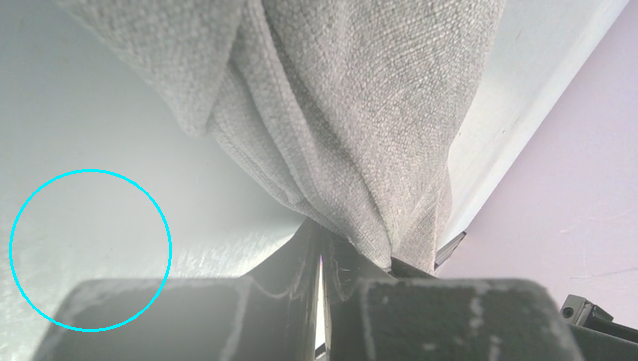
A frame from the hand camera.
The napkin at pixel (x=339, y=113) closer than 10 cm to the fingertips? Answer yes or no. Yes
